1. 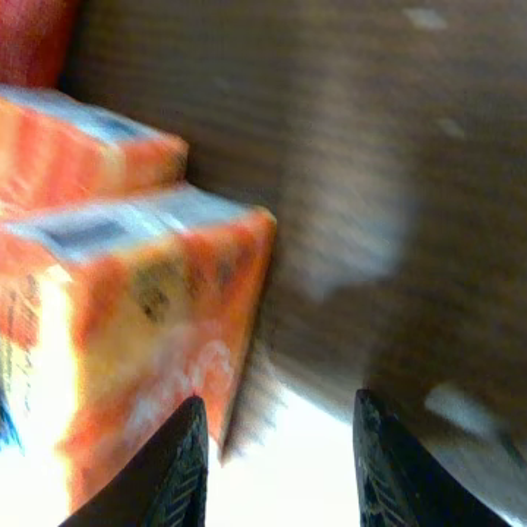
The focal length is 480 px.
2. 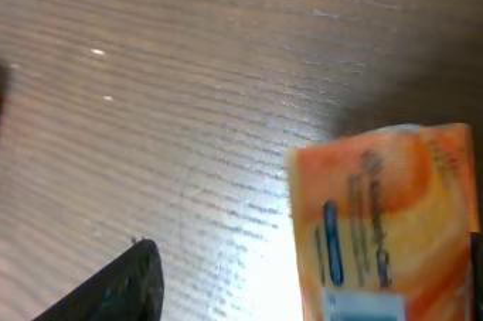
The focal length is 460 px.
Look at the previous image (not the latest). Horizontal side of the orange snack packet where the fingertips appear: right
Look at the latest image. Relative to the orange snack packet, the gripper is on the left.
